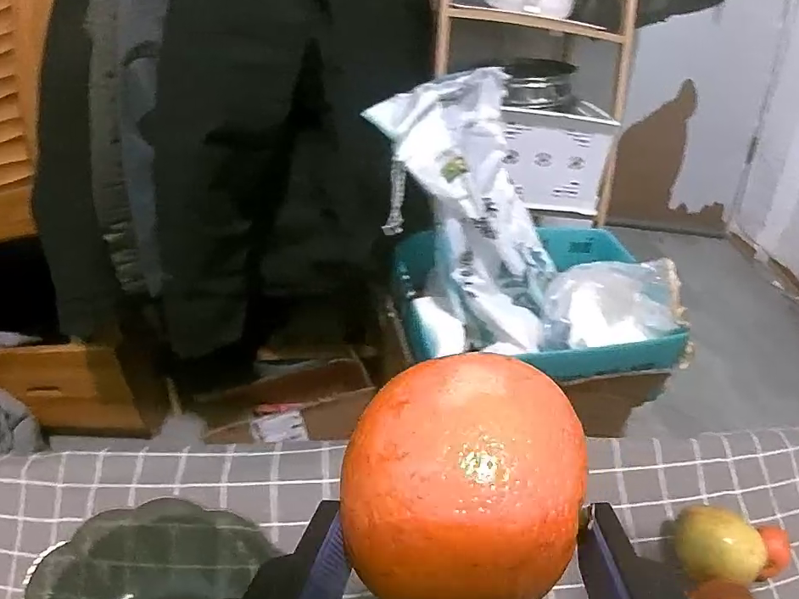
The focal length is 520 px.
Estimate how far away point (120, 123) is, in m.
0.41
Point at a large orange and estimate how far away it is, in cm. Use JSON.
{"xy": [466, 461], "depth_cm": 9.2}
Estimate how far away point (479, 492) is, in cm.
9.0
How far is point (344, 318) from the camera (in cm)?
95.7
